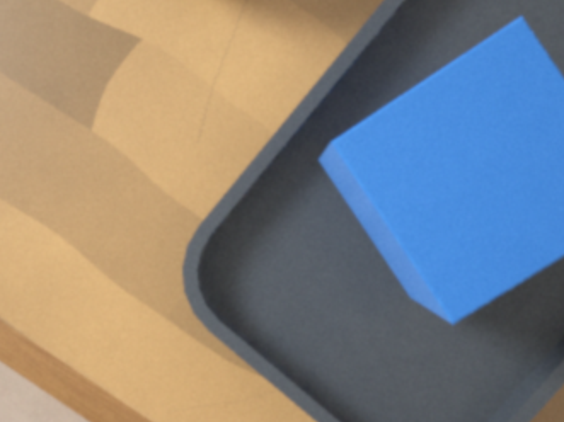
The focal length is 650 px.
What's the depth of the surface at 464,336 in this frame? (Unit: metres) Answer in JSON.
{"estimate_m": 0.184}
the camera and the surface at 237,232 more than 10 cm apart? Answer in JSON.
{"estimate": true}
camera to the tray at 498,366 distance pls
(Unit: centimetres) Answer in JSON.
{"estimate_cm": 18.4}
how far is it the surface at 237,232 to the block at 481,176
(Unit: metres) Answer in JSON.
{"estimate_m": 0.071}
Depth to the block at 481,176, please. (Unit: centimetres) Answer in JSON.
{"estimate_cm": 13.8}
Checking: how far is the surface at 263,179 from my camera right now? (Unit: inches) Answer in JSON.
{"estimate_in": 7.2}
